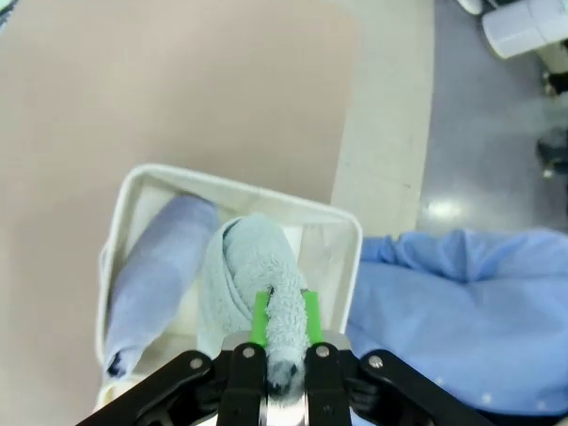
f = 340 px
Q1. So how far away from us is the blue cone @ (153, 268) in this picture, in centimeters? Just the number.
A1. 32.8

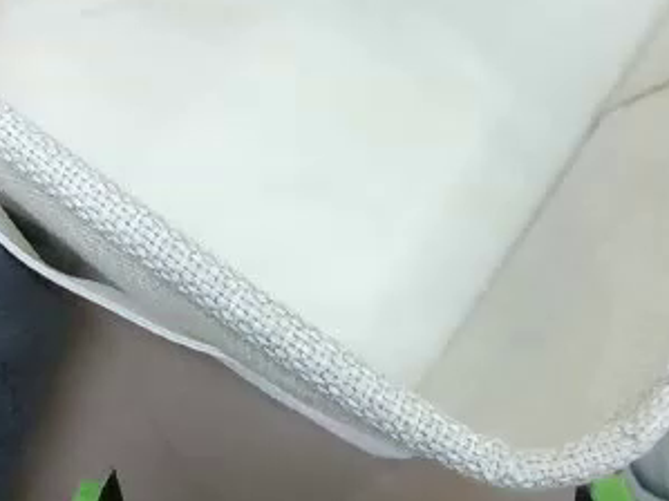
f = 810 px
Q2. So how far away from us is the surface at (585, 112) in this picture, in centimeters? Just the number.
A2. 27.5

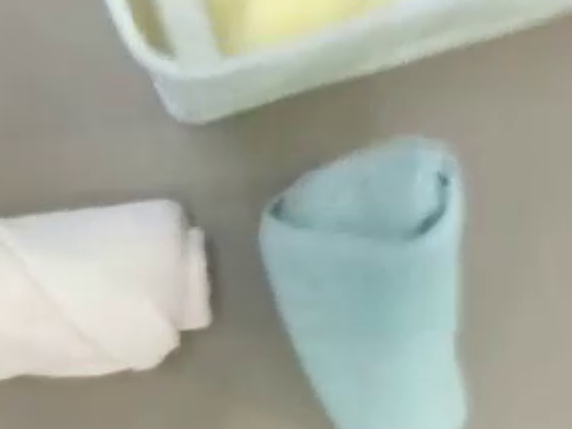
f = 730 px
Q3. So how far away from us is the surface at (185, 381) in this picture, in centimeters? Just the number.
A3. 42.6

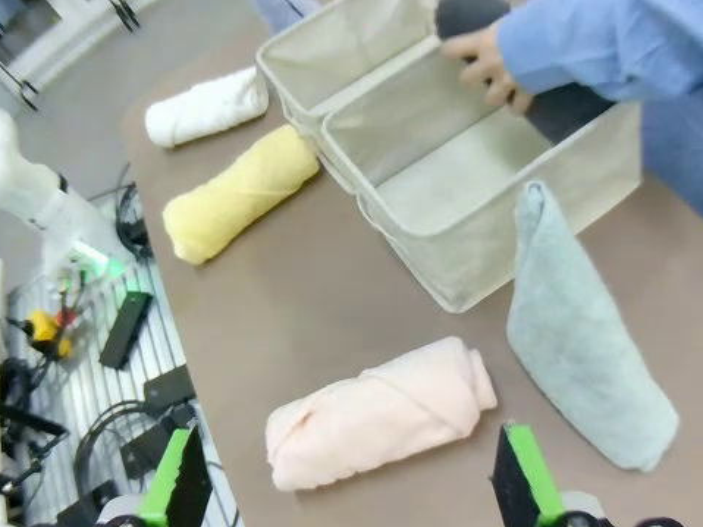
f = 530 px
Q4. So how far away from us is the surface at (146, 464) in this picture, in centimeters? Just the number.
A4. 74.2

